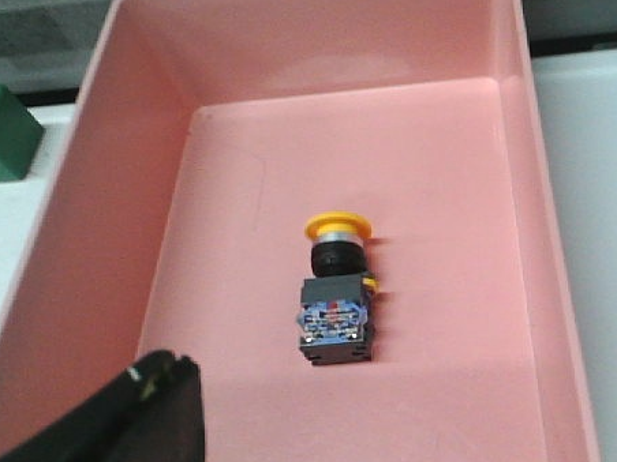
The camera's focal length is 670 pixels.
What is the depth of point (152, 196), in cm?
41.4
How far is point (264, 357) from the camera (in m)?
0.37
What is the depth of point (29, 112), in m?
0.48
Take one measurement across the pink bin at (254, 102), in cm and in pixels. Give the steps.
Physical size: about 23.6 cm
Opposite edges: (7, 314), (560, 245)
Size in pixels = sqrt((560 - 7)^2 + (314 - 245)^2) = 557 px
